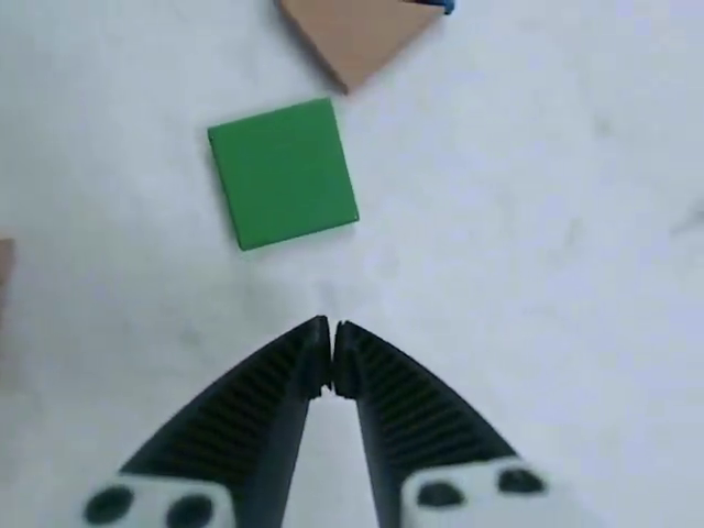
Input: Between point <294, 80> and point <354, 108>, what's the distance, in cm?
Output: About 1.9 cm.
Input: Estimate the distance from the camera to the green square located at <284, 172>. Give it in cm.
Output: Roughly 13.9 cm.
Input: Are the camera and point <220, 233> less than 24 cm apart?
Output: yes
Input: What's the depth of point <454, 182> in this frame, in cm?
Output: Point <454, 182> sits about 15.3 cm away.
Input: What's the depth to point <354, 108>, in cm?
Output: 14.9 cm.
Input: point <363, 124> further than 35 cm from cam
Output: no
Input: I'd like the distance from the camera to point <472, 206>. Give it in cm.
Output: Its depth is about 15.4 cm.
